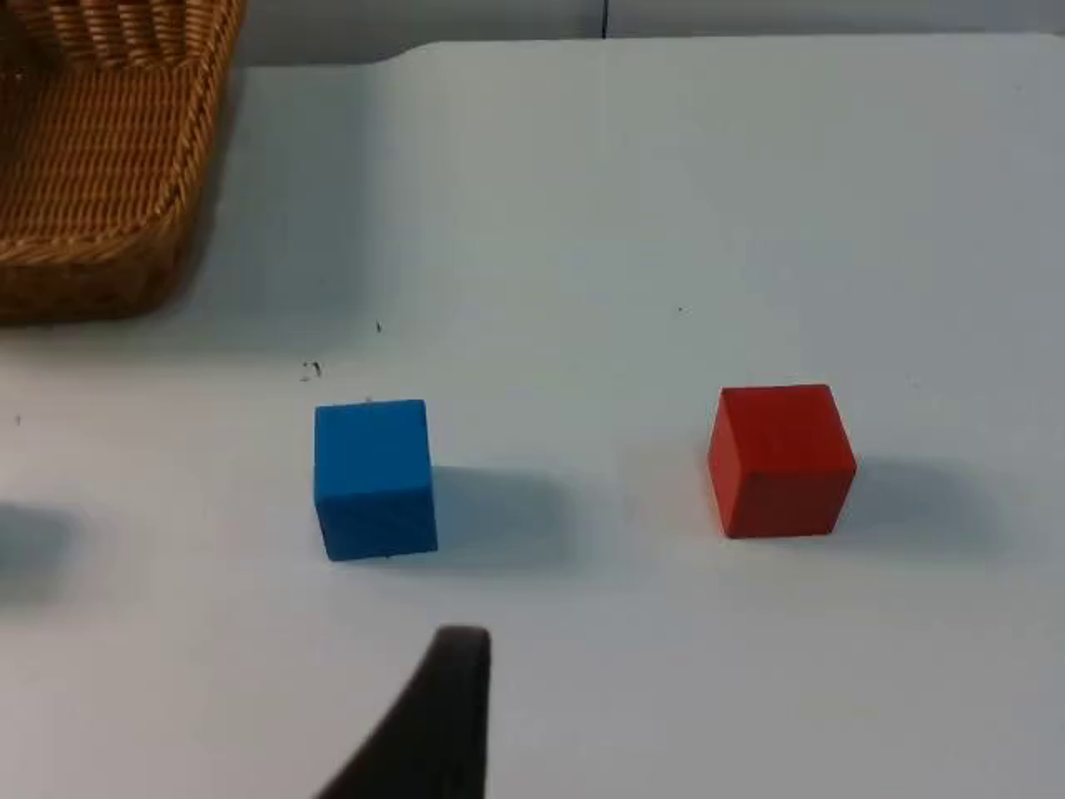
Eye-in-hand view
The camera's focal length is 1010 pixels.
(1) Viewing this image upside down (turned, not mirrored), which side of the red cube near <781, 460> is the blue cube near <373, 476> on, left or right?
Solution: right
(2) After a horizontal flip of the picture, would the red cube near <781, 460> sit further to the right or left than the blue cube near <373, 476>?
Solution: left
